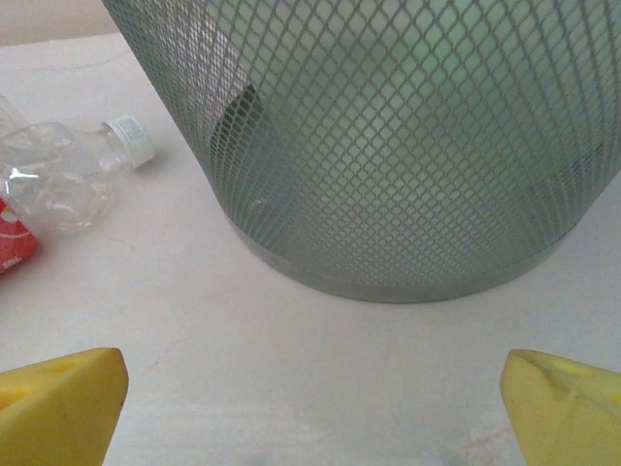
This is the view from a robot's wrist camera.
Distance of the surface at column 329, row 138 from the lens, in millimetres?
102 mm
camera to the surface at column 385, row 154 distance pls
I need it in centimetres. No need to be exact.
10 cm
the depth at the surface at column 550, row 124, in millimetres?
89 mm
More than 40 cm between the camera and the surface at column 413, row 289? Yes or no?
No
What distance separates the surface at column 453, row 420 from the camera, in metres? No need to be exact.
0.14 m
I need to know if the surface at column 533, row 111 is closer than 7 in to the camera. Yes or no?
Yes
